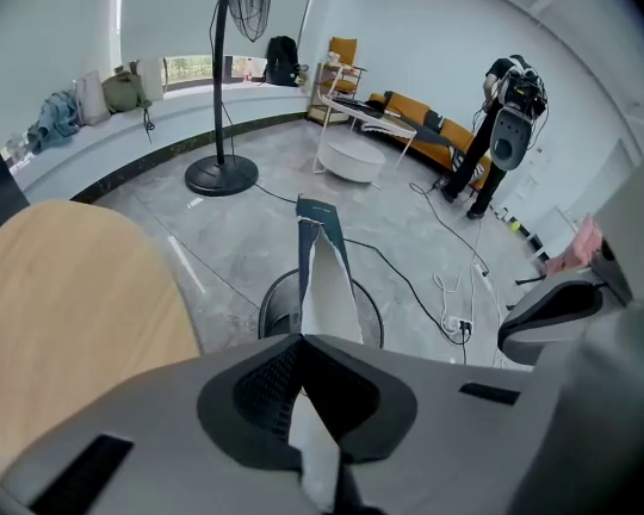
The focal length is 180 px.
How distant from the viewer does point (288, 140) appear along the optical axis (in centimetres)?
137.7

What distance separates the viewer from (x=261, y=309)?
0.293m

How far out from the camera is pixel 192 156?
915mm

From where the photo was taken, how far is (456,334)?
70.5 cm

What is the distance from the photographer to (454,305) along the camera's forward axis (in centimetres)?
81.8

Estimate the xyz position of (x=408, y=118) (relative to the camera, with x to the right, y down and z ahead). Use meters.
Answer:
(1.197, -1.825, 1.950)

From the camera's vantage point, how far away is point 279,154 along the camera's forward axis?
1171mm

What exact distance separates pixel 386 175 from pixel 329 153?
67.6cm

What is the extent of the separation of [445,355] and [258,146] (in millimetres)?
1692

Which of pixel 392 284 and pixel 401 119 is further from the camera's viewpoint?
pixel 401 119

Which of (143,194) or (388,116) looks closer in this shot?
(143,194)

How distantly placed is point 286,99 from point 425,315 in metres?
2.100

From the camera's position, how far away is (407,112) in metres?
1.943

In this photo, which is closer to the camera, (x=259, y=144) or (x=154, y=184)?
(x=154, y=184)

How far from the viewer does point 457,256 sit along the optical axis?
1073 mm

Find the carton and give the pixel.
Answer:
(326, 280)

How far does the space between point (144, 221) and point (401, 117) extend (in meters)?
2.649

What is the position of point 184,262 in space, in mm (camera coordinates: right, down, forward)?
(-493, 24, 547)
